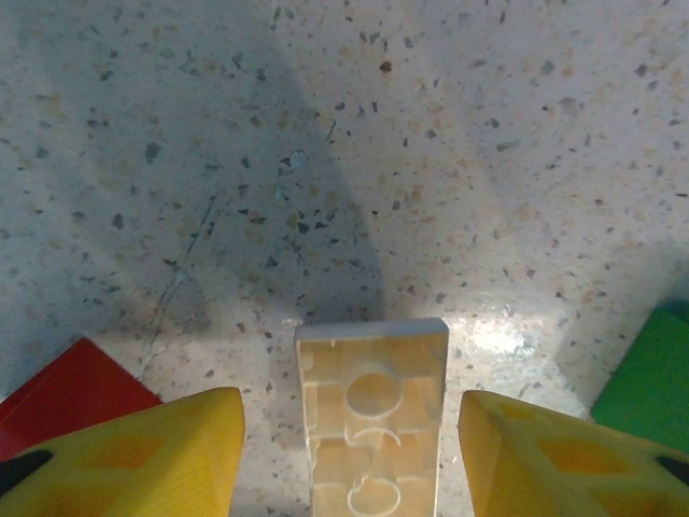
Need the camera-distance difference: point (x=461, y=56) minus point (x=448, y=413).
-35 millimetres.
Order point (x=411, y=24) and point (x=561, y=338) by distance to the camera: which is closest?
Point (x=411, y=24).
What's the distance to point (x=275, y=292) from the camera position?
106 millimetres.
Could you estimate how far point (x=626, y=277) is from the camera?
111 millimetres.
